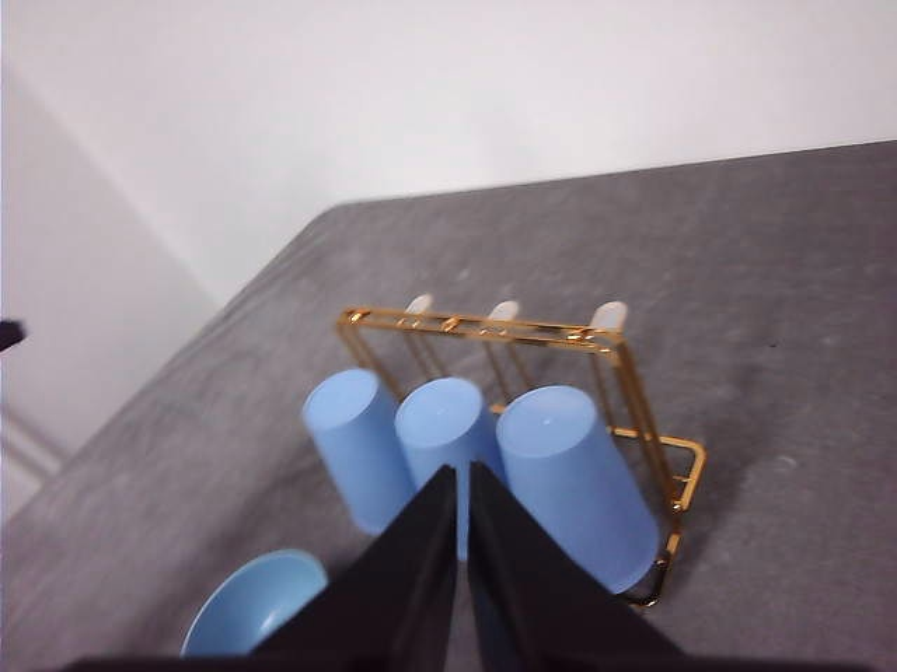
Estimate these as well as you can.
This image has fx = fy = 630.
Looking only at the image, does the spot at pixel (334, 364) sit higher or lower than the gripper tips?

The spot at pixel (334, 364) is higher in the image.

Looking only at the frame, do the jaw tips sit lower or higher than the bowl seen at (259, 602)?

The jaw tips are higher in the frame.

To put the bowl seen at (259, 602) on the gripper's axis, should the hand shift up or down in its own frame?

It's down.

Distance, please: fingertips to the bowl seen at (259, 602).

Around 44.2 cm to the bowl.

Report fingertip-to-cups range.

22.1 cm away.

